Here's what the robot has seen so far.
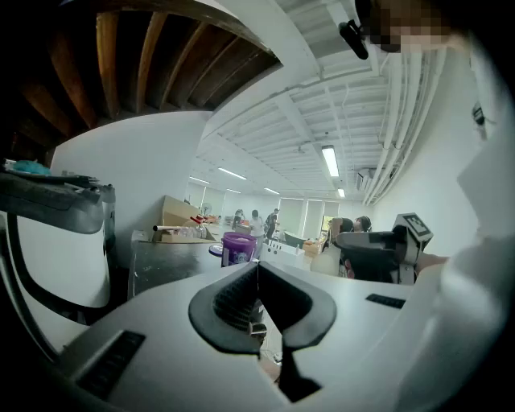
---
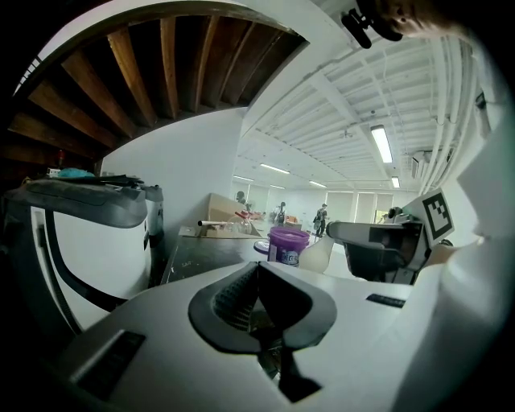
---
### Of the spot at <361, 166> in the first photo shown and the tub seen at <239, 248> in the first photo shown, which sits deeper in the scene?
the spot at <361, 166> in the first photo shown

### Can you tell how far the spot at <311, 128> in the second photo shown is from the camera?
roughly 6.5 ft

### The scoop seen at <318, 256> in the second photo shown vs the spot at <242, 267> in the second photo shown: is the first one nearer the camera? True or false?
false

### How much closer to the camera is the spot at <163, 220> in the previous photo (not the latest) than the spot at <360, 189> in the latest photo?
9.8 ft

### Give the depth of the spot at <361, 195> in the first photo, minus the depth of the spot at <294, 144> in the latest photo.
3.1 ft

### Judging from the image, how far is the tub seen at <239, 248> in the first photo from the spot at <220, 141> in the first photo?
roughly 8.5 ft

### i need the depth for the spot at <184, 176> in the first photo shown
roughly 4.9 ft

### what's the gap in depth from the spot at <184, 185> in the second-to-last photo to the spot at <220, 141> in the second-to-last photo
roughly 3.0 ft

